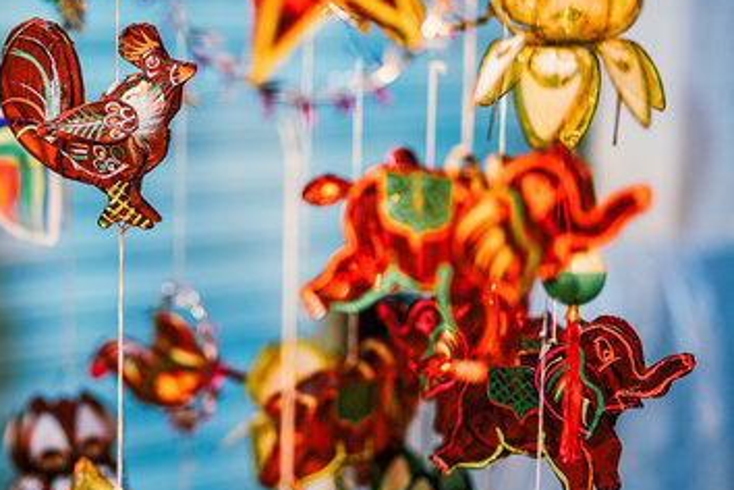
Query: depth of the yellow flower lantern seen at 567,38
(a) 0.368 meters
(b) 0.519 meters
(c) 0.731 meters
Result: c
Query: What's the overall length of the hanging ornament seen at 463,246?
(a) 0.068 meters
(b) 0.141 meters
Result: b
Query: Give me the width of the rooster lantern seen at 98,123, please.
(a) 0.088 meters
(b) 0.010 meters
(c) 0.043 meters
(d) 0.021 meters
Result: a
